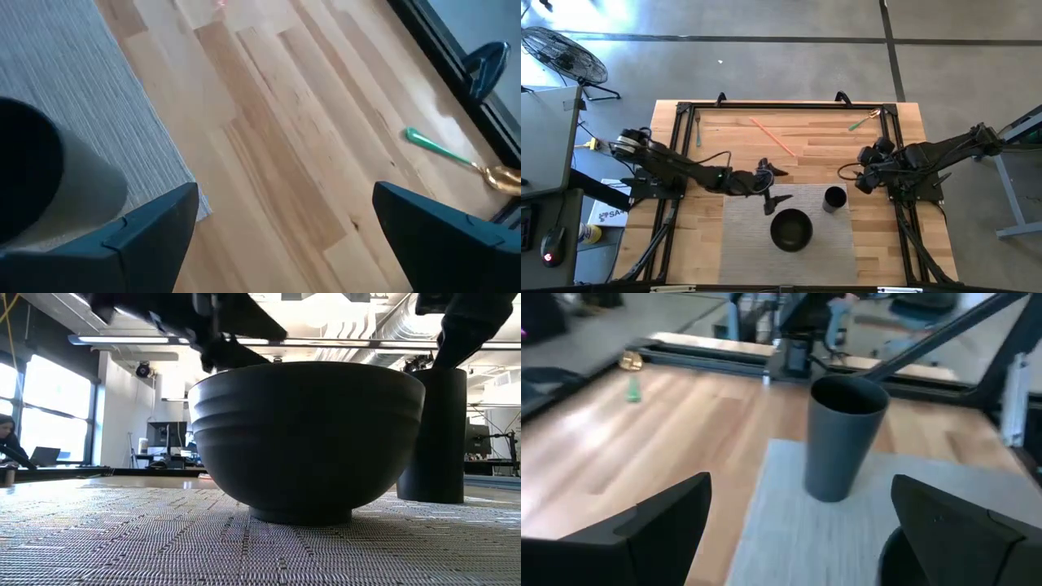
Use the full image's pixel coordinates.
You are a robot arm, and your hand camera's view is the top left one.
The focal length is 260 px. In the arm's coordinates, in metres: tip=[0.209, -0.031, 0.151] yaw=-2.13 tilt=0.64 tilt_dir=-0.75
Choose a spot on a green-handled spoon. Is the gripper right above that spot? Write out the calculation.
Green-handled spoon: pixel (439, 149)
Going straight down, the gripper lands at: (252, 208)
Gap right in the picture ≈ 0.239 m
Gap up in the picture ≈ 0.076 m
Picture right, in the arm's axes = (cos(yaw), sin(yaw)) = (cos(-2.13), sin(-2.13)) = (-0.531, -0.848)
Picture up, in the arm's axes = (-sin(yaw), cos(yaw)) = (0.848, -0.531)
Move = gap right × picture right + gap up × picture up = 0.239 × (-0.531, -0.848) + 0.076 × (0.848, -0.531) = (-0.062, -0.243) m
Target = tip + move = (0.209, -0.031) + (-0.062, -0.243) = (0.147, -0.274) m
Distance to move = √((-0.062)² + (-0.243)²) = 0.251 m
Lined up (within 0.02 m)? 0.251 ≥ 0.02, so no
